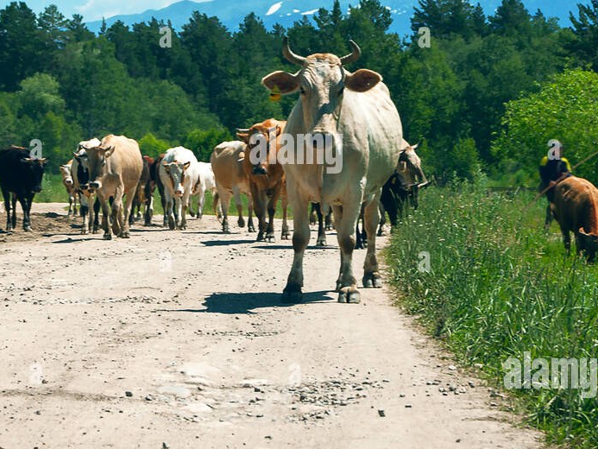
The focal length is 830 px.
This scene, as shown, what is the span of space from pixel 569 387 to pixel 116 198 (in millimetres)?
16103

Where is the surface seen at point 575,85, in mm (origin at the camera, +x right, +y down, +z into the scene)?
(11302, -5673, 33903)

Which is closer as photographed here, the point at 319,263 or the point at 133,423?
the point at 133,423

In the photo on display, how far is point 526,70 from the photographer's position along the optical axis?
7756 centimetres

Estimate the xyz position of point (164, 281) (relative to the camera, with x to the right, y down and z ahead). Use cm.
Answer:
(-189, 80, 1175)

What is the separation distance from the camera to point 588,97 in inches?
1311

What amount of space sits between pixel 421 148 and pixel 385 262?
47.0m

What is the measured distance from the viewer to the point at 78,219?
2583cm

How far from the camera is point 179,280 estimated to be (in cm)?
1198

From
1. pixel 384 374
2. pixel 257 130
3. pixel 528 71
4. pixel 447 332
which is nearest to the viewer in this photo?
pixel 384 374

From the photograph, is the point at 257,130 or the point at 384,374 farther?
the point at 257,130

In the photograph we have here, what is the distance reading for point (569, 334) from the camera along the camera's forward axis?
639 centimetres

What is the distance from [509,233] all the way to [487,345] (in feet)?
12.4

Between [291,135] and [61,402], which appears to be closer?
[61,402]

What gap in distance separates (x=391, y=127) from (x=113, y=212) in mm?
10615

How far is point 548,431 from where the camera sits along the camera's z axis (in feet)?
17.2

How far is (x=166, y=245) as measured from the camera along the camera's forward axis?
693 inches

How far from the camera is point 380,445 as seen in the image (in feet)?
16.0

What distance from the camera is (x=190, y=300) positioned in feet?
33.4

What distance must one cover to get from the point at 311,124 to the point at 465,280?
254 cm

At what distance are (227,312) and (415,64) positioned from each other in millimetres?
63508

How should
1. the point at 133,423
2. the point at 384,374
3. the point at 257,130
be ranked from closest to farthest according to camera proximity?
1. the point at 133,423
2. the point at 384,374
3. the point at 257,130

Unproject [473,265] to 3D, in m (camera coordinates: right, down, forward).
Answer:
(1.97, 0.46, 9.44)
